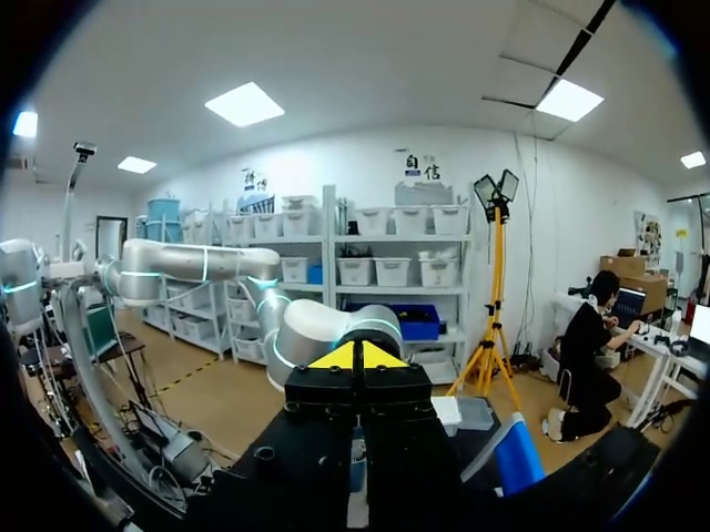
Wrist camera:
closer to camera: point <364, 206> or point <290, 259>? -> point <290, 259>
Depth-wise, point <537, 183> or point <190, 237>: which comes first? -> point <537, 183>
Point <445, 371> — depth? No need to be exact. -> 1.9 m
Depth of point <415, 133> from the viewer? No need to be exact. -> 2.2 m
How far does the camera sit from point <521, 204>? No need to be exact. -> 2.0 m
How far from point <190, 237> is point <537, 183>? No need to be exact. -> 4.1 m
